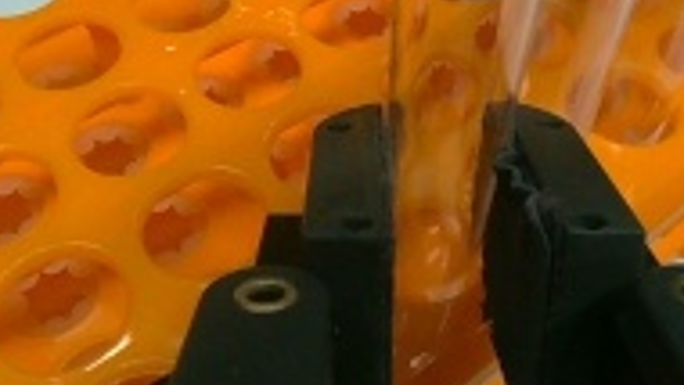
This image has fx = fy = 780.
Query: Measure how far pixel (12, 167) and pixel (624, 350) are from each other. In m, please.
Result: 0.095 meters
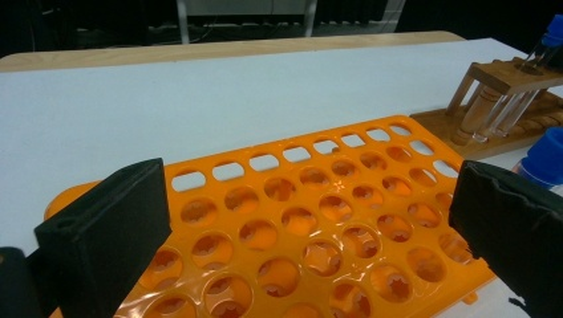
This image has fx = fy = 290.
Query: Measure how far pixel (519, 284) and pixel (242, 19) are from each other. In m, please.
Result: 2.329 meters
